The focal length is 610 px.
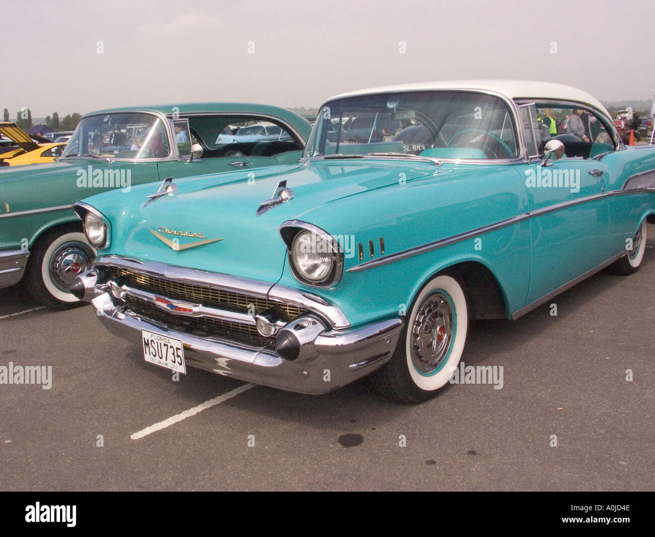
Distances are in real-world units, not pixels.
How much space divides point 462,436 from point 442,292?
2.35 feet

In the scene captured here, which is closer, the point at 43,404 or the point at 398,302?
the point at 398,302

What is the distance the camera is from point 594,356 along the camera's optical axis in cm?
361

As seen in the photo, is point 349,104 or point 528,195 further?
point 349,104

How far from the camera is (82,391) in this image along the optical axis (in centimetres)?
333

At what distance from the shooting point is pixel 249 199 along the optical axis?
297 centimetres

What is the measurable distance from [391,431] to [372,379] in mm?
262

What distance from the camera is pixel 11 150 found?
15.9 metres

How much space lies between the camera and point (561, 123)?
502 centimetres

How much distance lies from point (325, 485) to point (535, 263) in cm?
188

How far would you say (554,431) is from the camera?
2.76 meters

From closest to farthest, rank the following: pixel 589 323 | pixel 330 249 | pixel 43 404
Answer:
1. pixel 330 249
2. pixel 43 404
3. pixel 589 323

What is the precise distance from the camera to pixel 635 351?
144 inches

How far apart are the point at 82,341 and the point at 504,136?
3.01 m

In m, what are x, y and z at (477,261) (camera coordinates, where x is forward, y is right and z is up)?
(3.13, 0.77, 0.03)

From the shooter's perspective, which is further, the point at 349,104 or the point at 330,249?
the point at 349,104

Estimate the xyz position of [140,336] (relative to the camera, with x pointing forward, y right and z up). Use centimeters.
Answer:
(298, -91, -33)

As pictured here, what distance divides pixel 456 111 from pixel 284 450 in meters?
2.19

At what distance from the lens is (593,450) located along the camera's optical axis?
2.59m

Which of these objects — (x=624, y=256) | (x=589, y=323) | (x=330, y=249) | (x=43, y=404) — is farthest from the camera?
(x=624, y=256)

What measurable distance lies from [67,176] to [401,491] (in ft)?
12.7

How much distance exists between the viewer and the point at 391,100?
3.96m

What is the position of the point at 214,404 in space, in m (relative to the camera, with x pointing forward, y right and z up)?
(3.13, -0.58, -0.69)
